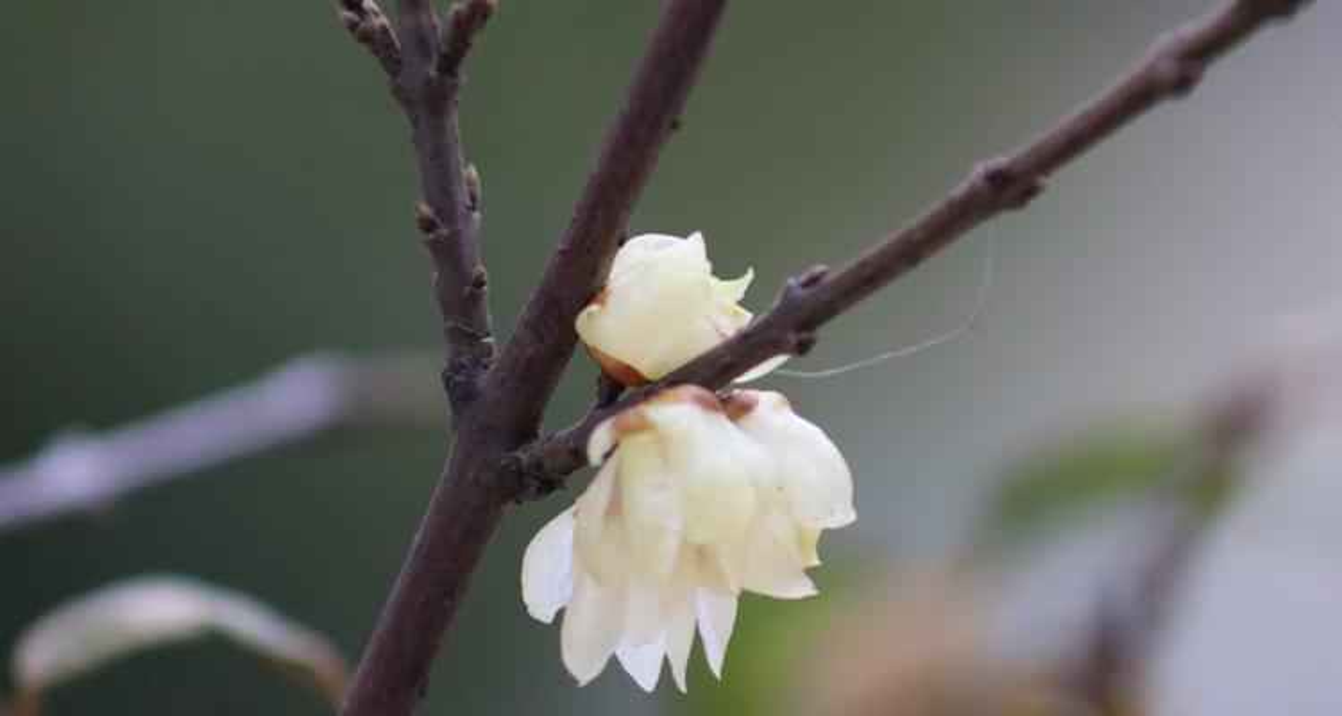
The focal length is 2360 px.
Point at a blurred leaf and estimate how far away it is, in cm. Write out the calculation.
Location: (1079, 480)
Opposite edges: (985, 521), (1183, 439)
Span in pixels = sqrt((1183 - 985)^2 + (521 - 439)^2) = 214 px
True span: about 2.8 cm
Depth = focal length * true span / span in pixels = 2360 * 2.8 / 214 = 30.9 cm
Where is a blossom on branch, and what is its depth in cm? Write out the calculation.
Location: (684, 528)
Opposite edges: (562, 629), (813, 425)
Span in pixels = sqrt((813 - 562)^2 + (629 - 425)^2) = 323 px
True span: about 2.1 cm
Depth = focal length * true span / span in pixels = 2360 * 2.1 / 323 = 15.3 cm
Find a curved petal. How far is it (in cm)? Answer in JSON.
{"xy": [650, 505], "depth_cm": 15.0}
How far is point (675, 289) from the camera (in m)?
0.155
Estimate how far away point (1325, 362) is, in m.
0.282
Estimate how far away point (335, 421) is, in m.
0.330
